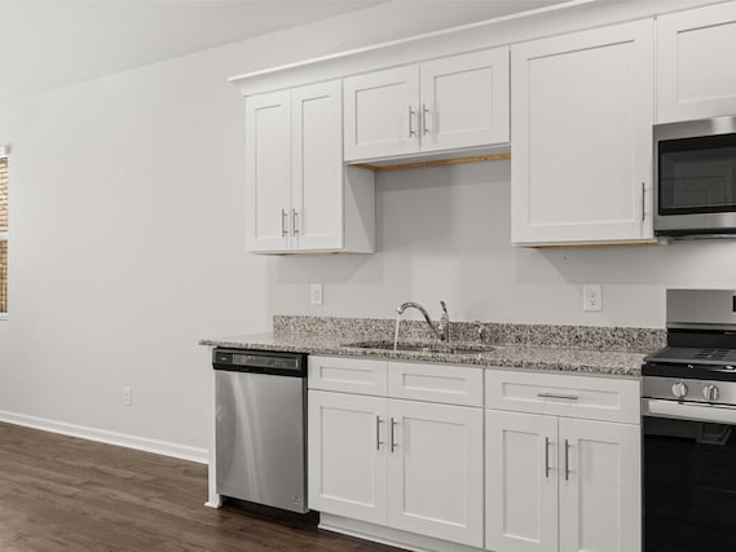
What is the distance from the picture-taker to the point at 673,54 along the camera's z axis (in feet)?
8.83

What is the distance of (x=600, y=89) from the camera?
9.30ft

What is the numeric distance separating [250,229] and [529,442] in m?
1.93

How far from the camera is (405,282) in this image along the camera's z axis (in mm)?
3750

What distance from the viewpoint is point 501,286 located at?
3460 millimetres

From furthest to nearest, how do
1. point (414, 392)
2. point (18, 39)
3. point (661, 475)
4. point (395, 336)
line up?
point (18, 39), point (395, 336), point (414, 392), point (661, 475)

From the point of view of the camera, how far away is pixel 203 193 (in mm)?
4581

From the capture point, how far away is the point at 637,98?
2.76 m

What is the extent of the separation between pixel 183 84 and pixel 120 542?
288cm

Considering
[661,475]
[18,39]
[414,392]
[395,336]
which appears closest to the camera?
[661,475]

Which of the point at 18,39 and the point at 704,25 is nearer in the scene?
the point at 704,25

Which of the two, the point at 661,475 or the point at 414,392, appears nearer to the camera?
the point at 661,475

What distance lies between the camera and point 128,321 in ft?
16.3

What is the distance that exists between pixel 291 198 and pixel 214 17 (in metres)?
1.20

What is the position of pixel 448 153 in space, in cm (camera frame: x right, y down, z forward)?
(37, -56, 326)

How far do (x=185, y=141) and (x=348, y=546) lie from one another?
278 cm

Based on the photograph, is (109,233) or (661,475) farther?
(109,233)

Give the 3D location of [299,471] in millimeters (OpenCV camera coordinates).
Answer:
(-321, 915, 3353)

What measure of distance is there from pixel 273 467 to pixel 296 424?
0.27m

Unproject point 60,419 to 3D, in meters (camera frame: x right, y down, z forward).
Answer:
(-2.35, 1.10, 5.47)

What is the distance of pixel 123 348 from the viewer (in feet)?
16.5

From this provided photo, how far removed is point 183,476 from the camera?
4.23 m

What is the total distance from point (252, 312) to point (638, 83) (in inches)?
101
